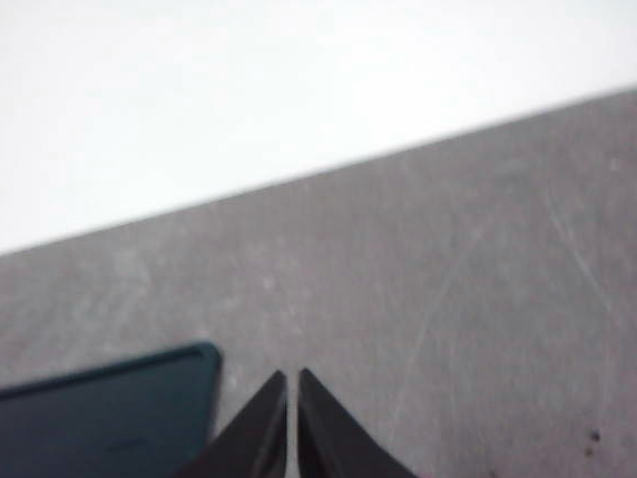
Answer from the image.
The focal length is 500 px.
[request] I'm trying to aim at the dark tray at [80, 435] — tell me the sideways and up/down shift. I need it in meters.
[reply] I'd say 0.16 m to the left and 0.18 m down.
[request] Would the dark tray at [80, 435] remain out ahead of the end effector after it moves 0.4 m forward? Reply YES or NO.
[reply] NO
